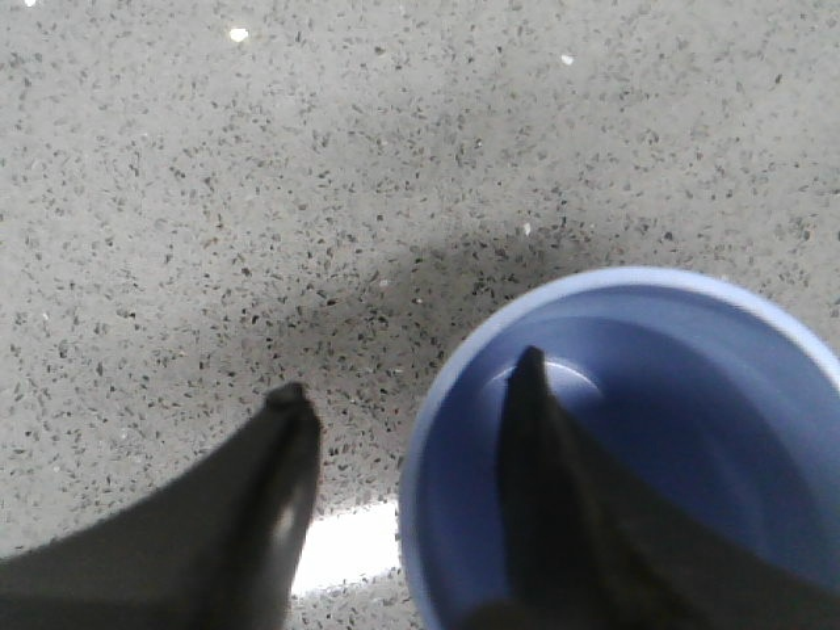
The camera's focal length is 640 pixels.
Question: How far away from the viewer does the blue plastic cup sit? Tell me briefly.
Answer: 13.9 centimeters or so.

